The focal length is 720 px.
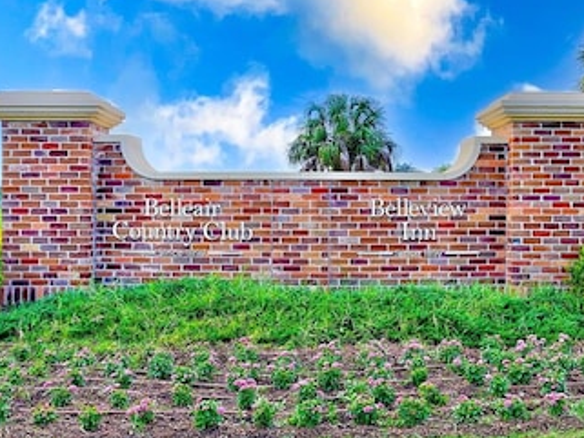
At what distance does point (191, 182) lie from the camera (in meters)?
8.41

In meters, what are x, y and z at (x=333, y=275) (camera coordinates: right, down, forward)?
(0.49, 0.65, 8.39)

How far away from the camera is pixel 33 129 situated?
8.04 meters

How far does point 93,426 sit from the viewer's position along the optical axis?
165 inches

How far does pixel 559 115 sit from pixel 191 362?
195 inches

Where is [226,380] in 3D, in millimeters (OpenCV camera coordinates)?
(-470, 1164, 5210)

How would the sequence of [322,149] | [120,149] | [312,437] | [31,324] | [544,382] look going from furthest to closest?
[322,149] > [120,149] > [31,324] > [544,382] > [312,437]

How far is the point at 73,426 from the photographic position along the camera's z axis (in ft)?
14.1

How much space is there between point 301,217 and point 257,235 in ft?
1.80

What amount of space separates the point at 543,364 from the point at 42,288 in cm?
536

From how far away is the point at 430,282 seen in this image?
8.36m

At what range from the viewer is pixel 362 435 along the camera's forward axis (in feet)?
13.5

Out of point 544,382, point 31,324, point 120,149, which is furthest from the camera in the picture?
point 120,149

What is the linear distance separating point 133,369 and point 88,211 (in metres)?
3.05

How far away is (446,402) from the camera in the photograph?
4658 mm

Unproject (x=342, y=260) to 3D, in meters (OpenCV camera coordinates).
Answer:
(0.59, 0.49, 8.39)

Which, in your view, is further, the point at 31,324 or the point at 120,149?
the point at 120,149

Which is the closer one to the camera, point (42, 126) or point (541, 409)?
point (541, 409)

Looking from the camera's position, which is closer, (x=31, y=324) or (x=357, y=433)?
(x=357, y=433)

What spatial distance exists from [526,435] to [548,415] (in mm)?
390

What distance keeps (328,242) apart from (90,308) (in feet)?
9.09

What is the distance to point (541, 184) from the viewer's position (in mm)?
8071

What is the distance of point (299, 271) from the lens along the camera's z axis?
8381 millimetres
